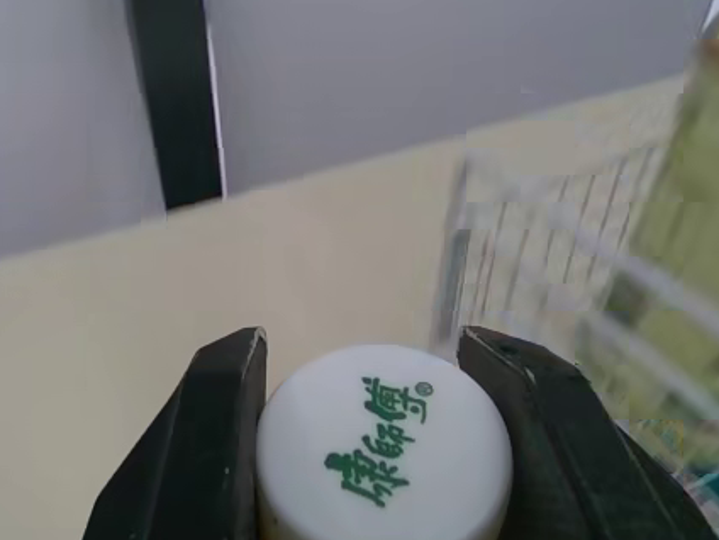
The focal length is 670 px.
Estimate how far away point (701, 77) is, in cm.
14.4
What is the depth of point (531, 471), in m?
0.072
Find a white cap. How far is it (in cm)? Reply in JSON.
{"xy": [384, 449], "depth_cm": 7.6}
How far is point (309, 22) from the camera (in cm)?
69.0
